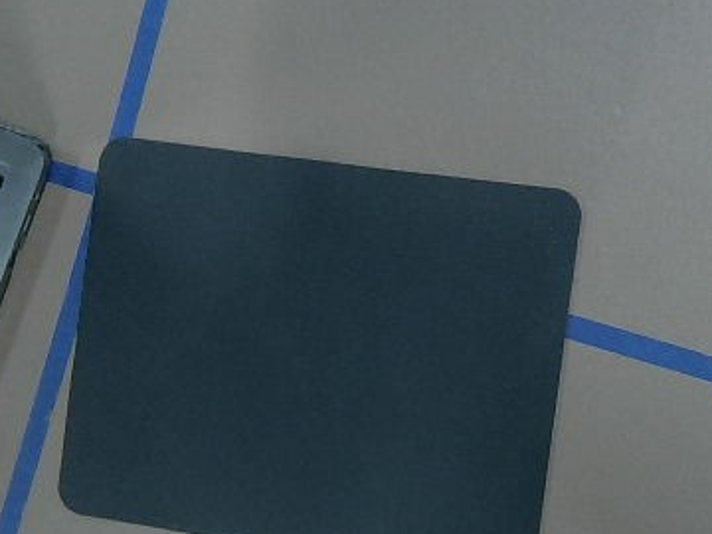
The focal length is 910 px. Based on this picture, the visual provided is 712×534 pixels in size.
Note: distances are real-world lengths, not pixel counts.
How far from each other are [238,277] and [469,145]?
0.373ft

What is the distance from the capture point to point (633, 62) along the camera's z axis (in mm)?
364

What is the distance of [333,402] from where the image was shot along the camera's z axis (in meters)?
0.387

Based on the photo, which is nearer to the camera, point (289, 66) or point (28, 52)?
point (289, 66)

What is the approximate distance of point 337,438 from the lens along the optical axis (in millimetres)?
386

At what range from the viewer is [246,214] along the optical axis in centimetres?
40.0

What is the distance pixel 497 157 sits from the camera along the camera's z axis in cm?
37.5

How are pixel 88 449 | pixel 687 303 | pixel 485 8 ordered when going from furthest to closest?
1. pixel 88 449
2. pixel 485 8
3. pixel 687 303

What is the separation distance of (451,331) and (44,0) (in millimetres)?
233

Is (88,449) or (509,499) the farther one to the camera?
(88,449)

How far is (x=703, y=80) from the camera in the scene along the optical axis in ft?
1.171

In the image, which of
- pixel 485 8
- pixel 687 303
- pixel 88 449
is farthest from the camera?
pixel 88 449

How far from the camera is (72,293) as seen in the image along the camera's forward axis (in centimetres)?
41.8

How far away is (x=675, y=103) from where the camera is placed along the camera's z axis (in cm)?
35.9

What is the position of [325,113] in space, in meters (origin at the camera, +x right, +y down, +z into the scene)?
(-0.013, -0.065, 0.393)

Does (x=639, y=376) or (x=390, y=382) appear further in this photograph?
(x=390, y=382)

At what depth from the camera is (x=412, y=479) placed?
378mm

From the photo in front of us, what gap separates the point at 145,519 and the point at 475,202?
0.198 m

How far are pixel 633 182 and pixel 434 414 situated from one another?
0.126 metres

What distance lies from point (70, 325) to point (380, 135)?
161 millimetres

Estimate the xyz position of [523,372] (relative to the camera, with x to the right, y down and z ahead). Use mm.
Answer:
(69, 43, 369)

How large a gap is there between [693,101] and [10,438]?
1.076 feet

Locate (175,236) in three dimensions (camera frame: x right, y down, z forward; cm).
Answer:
(-7.8, -1.3, 40.7)
